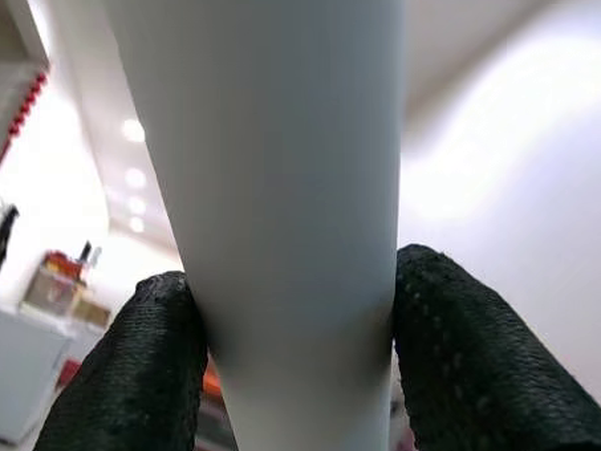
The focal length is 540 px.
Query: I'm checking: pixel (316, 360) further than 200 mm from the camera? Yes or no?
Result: No.
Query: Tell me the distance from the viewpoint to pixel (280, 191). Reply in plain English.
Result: Pixel (280, 191) is at a depth of 66 mm.
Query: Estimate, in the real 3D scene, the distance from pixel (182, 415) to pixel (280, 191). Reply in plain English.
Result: distance from pixel (182, 415) to pixel (280, 191) is roughly 31 mm
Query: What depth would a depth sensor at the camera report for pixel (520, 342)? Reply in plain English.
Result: The camera's distance to pixel (520, 342) comes out to 67 mm.
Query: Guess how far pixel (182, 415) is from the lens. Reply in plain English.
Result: Pixel (182, 415) has a depth from the camera of 68 mm.
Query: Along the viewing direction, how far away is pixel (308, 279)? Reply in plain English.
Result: Pixel (308, 279) has a depth from the camera of 74 mm.
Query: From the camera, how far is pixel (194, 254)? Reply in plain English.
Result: In camera coordinates, pixel (194, 254) has a depth of 77 mm.
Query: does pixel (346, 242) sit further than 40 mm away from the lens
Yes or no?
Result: Yes.
